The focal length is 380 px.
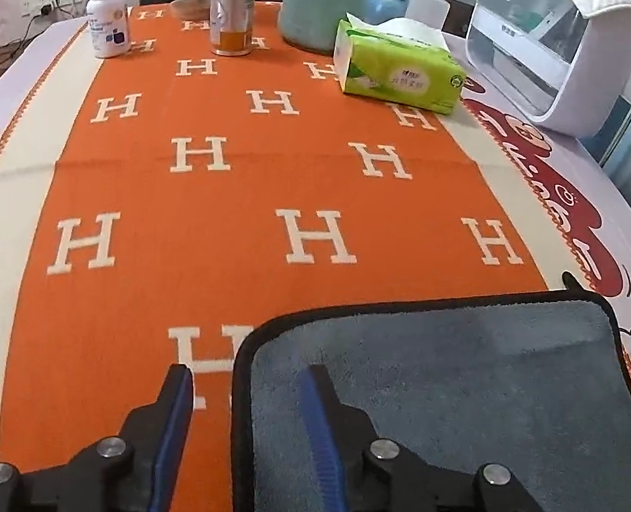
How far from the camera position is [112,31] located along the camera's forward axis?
0.36 m

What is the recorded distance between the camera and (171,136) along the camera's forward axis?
11.44 inches

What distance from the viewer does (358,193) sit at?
284 mm

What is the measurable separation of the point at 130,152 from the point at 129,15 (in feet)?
1.45

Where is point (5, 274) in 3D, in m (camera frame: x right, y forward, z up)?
(-0.192, 0.182, -0.009)

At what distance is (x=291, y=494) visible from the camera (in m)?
0.14

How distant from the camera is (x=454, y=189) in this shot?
1.040ft

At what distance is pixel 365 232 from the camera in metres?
0.26

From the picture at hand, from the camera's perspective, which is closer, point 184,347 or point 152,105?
point 184,347

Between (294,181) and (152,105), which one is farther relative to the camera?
(152,105)

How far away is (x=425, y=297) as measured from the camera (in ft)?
0.77

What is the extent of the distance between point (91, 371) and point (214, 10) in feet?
1.35

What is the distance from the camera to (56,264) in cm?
19.6

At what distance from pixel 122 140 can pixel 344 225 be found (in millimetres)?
194

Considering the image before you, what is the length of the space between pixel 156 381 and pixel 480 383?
0.573ft

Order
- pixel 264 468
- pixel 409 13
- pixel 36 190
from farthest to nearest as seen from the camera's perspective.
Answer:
pixel 409 13
pixel 36 190
pixel 264 468

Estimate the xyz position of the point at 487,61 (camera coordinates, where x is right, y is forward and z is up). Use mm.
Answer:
(306, 544, 326)

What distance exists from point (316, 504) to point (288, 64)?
0.44 m

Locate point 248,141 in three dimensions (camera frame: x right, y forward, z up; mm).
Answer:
(-52, 301, 94)

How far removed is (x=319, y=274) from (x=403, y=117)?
237 millimetres

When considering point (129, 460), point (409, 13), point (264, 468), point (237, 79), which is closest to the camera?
point (129, 460)

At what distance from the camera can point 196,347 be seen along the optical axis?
18.5 centimetres
